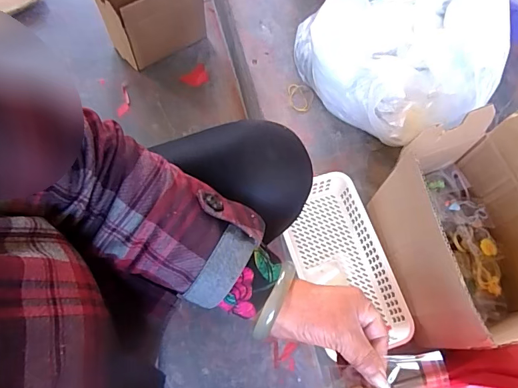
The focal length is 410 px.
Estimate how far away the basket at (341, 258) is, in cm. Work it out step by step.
Edges: (318, 175), (396, 349)
Actual size ≈ 29.6 cm
Apparent size = √((396 - 318)² + (349 - 175)²) = 191 px
Distance = focal length · actual size / apparent size = 410 · 29.6 / 191 = 63.5 cm
